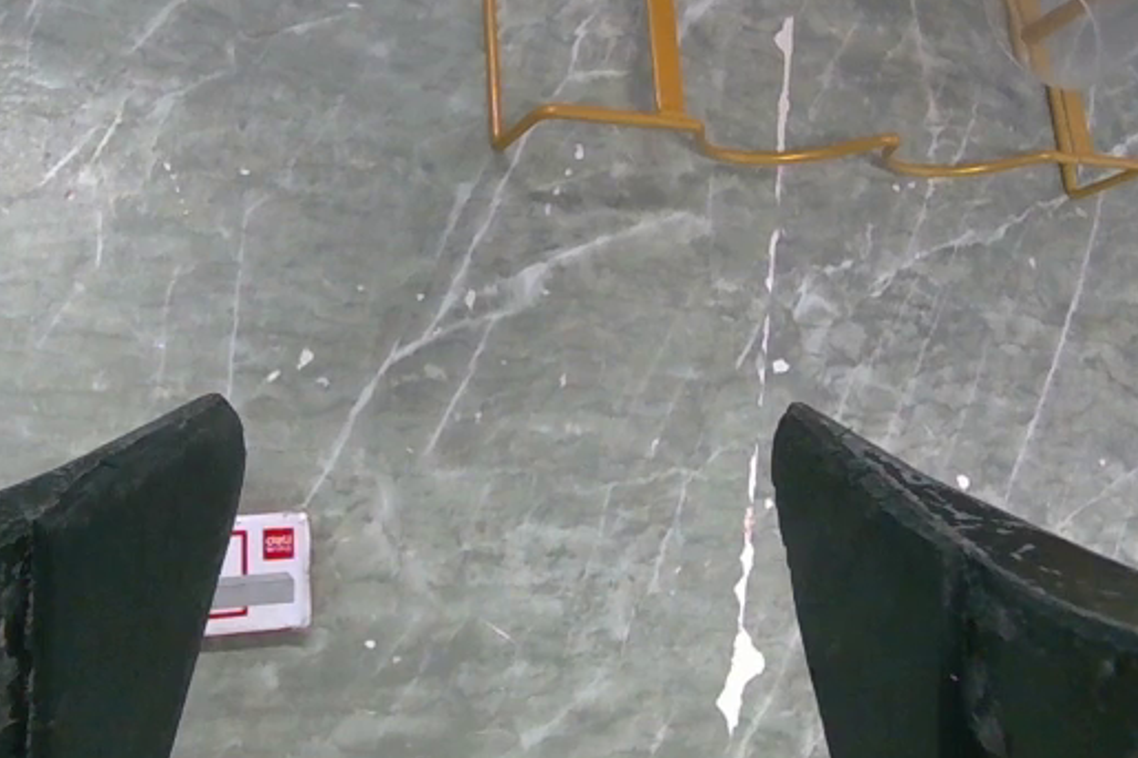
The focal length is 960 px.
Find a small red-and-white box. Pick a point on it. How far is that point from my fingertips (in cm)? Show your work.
Where the fingertips would meet: at (503, 414), depth ≈ 14.9 cm
Small red-and-white box: at (261, 593), depth ≈ 30.4 cm
Forward = object depth − fingertip depth = 30.4 − 14.9 = 15.5 cm
Right of the fingertips ≈ -8.4 cm
Down from the fingertips ≈ 7.5 cm
Total distance = √(forward² + right² + down²) = √(15.5² + (-8.4)² + 7.5²) = 19.2 cm
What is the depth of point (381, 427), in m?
0.346
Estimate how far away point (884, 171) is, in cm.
46.8
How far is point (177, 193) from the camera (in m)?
0.336
